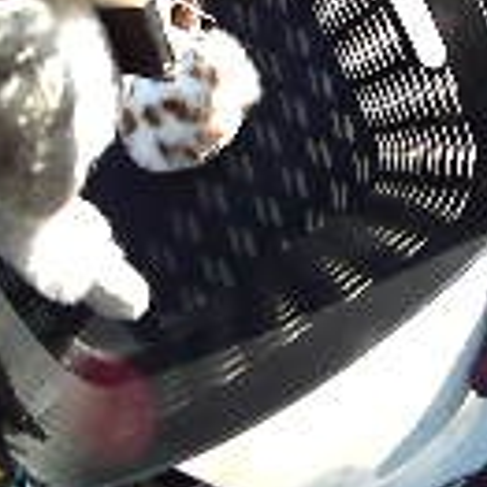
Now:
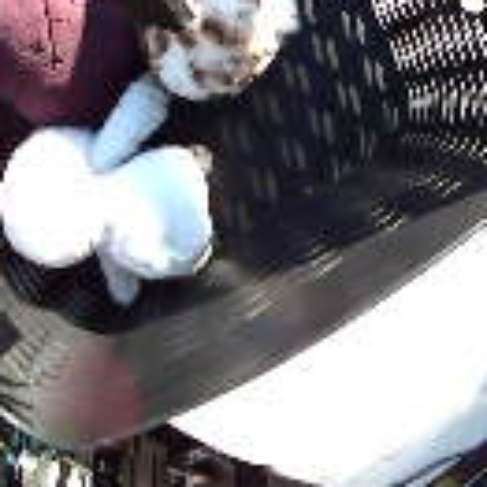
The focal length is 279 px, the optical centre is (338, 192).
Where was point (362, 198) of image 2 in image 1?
[333, 257]
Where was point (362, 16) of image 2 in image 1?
[328, 70]
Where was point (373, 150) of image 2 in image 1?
[346, 202]
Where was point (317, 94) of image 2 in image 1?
[288, 152]
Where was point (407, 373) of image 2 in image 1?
[399, 408]
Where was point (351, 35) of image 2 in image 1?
[318, 90]
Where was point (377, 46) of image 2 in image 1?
[344, 98]
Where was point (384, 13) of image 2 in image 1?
[349, 67]
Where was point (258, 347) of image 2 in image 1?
[242, 406]
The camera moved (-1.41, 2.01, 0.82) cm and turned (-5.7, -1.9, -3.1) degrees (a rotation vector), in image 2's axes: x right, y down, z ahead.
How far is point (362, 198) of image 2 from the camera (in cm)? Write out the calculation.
In image 1: (333, 257)
Lens distortion: small
With the camera's turn undone = (333, 257) rotated by (5.7, 1.9, 3.1) degrees = (340, 228)
Shift in y = 228 − 198 = 30 px
Pixels from centre = 228 − 192 = 36 px
Depth = (focal length × move down − pixels from centre × move ahead) ÷ shift = (279 × 2.01 − 36 × 0.82) ÷ 30 = (560.79 − 29.52) ÷ 30 = 531.27 ÷ 30 = 17.7 cm
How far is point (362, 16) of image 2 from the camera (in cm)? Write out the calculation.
In image 1: (328, 70)
Lens distortion: too large to triangulate
Depth ≈ 21.0 cm
